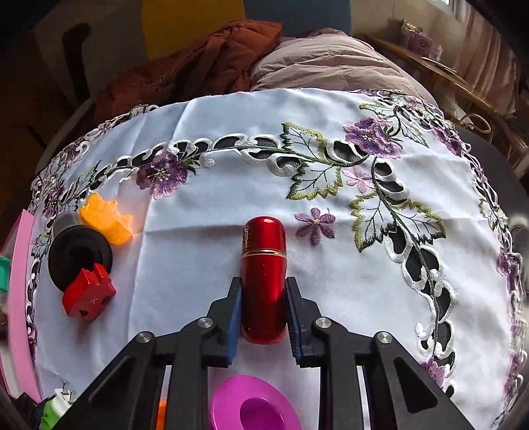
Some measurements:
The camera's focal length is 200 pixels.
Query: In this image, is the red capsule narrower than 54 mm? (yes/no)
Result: Yes
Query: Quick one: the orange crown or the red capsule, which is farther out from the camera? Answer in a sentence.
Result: Looking at the red capsule and the orange crown, the one further back is the orange crown.
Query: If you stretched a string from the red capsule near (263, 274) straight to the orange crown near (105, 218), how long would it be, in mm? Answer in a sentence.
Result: The distance separating the red capsule and the orange crown is roughly 129 mm.
